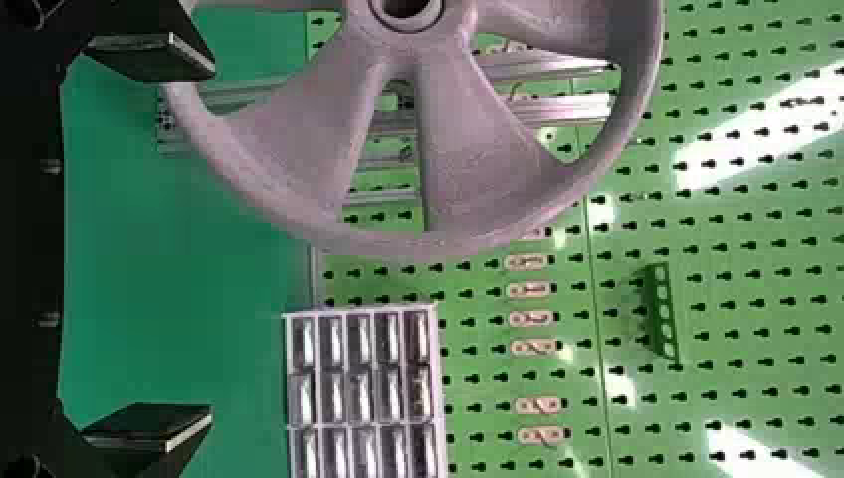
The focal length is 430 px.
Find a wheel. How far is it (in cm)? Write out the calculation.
Position in the image: (283, 146)
Edges: (186, 130), (632, 130)
Apparent span = 632 - 186 = 446 px
True span: about 23.7 cm
Depth = focal length * true span / apparent span = 430 * 23.7 / 446 = 22.8 cm
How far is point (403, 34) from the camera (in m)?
0.232
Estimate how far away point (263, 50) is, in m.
0.648
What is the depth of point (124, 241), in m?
0.346
